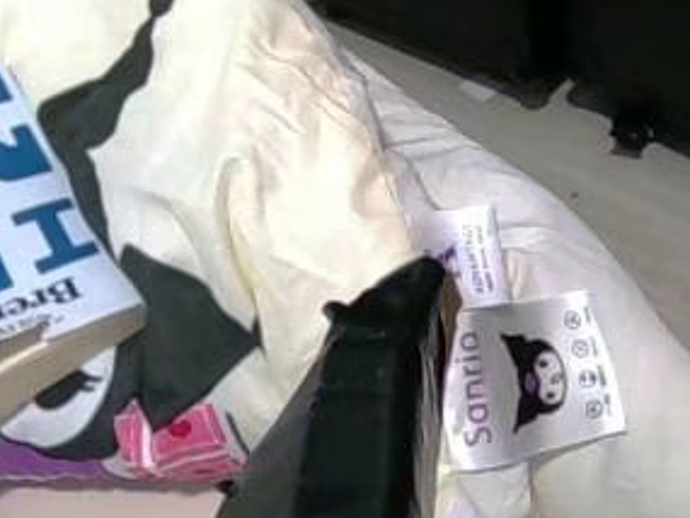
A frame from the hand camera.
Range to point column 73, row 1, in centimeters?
48.8 cm

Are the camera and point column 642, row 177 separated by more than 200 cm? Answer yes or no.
no

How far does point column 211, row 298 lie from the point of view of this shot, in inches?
14.6 in

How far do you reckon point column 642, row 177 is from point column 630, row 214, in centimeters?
5.7 cm

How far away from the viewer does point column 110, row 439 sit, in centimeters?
39.5 cm

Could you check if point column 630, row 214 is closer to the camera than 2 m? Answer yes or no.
yes

